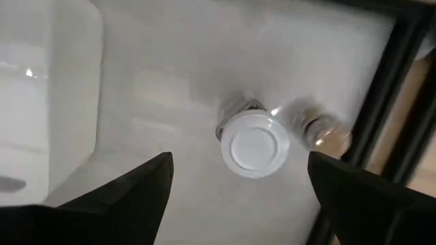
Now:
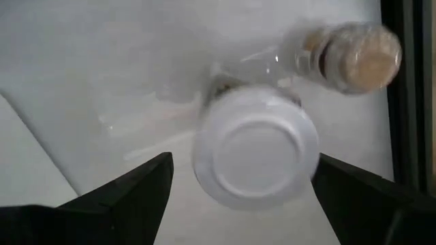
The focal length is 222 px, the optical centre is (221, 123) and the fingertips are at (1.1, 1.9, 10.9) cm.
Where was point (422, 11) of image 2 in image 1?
[375, 133]
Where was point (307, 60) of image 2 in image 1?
[300, 121]
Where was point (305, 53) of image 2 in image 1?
[301, 117]
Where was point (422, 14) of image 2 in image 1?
[374, 134]
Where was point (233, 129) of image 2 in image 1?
[252, 127]
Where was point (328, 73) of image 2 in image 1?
[307, 134]
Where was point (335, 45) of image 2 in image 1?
[319, 122]
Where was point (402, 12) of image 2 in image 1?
[365, 127]
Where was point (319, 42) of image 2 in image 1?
[312, 115]
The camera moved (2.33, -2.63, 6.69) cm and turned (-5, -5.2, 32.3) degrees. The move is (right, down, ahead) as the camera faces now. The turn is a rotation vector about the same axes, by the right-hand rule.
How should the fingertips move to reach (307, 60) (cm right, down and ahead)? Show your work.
Match in image 1: (300, 121)
Lens distortion: small
With the camera's turn undone = (300, 121) rotated by (5, 5.2, -32.3) degrees = (304, 52)
Disparity in y = 52 − 60 = -8 px, too small to triangulate
Depth by eye ≈ 15.6 cm
Right of the camera = (x − centre x) × depth / focal length = (307 − 221) × 15.6 / 222 = 6.0 cm
Down from the camera = (y − centre y) × depth / focal length = (60 − 123) × 15.6 / 222 = -4.4 cm
From the fingertips = (right, down, depth) − fingertips = (6.0, -4.4, 15.6) − (1.1, 1.9, 10.9) = (4.9, -6.3, 4.7) cm
Between the fingers? no
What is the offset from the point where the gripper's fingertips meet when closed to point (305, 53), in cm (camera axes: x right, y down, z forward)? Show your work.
Match in image 1: (301, 117)
Lens distortion: small
With the camera's turn undone = (301, 117) rotated by (5, 5.2, -32.3) degrees = (303, 48)
Disparity in y = 48 − 53 = -5 px, too small to triangulate
Depth by eye ≈ 15.8 cm
Right of the camera = (x − centre x) × depth / focal length = (305 − 221) × 15.8 / 222 = 6.0 cm
Down from the camera = (y − centre y) × depth / focal length = (53 − 123) × 15.8 / 222 = -5.0 cm
From the fingertips = (right, down, depth) − fingertips = (6.0, -5.0, 15.8) − (1.1, 1.9, 10.9) = (4.9, -6.9, 4.9) cm
Between the fingers? no
